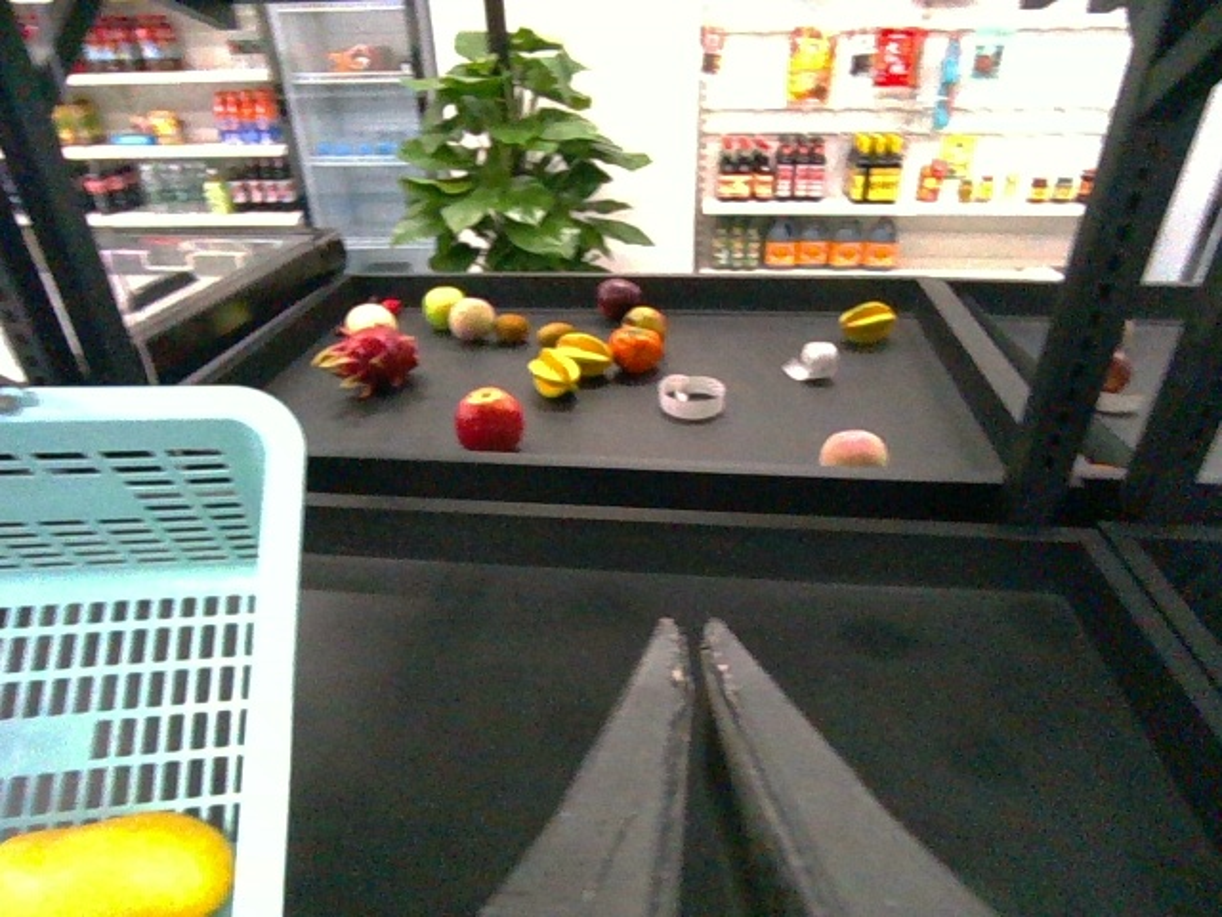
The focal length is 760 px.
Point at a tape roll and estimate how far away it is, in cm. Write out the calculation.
Pixel: (692, 396)
Edge pixels: (657, 399), (724, 399)
Apparent size = 724 − 657 = 67 px
True size ≈ 10.0 cm
Distance = focal length × true size ÷ apparent size = 760 × 10.0 ÷ 67 = 113.4 cm
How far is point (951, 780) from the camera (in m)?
0.594
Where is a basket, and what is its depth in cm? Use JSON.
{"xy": [136, 574], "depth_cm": 50.5}
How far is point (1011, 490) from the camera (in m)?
0.784
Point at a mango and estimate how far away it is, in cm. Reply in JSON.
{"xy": [105, 868], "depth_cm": 38.9}
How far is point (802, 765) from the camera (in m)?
0.072
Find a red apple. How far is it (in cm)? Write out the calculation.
Pixel: (487, 419)
Edge pixels: (455, 419), (524, 419)
Apparent size = 524 − 455 = 69 px
True size ≈ 9.2 cm
Distance = focal length × true size ÷ apparent size = 760 × 9.2 ÷ 69 = 101.3 cm
